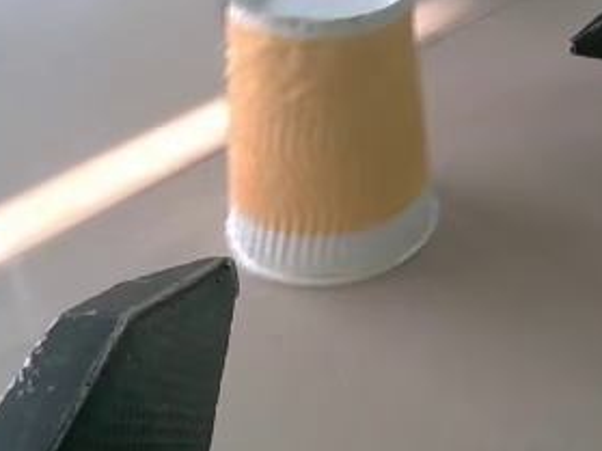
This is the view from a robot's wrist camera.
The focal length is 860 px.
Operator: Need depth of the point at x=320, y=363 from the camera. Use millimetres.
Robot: about 244 mm
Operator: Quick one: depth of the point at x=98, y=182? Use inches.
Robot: about 13.1 in
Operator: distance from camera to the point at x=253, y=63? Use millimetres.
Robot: about 250 mm
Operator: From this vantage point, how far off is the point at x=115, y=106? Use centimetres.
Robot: about 37.7 cm
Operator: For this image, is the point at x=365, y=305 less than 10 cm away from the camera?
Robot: no
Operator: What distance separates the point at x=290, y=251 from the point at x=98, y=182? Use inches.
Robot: about 3.7 in
